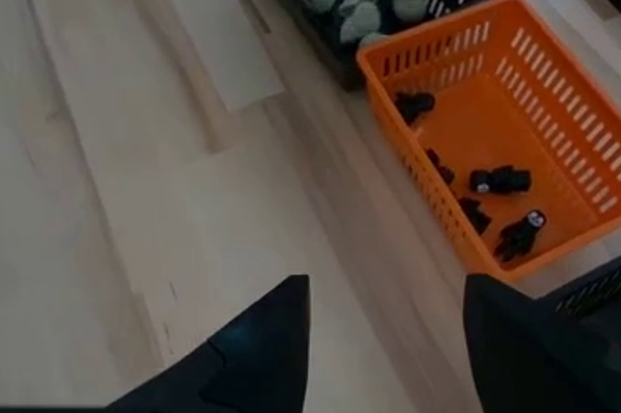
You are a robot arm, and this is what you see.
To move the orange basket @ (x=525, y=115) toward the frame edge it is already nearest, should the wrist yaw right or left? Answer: left
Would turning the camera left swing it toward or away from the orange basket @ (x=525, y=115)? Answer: away from
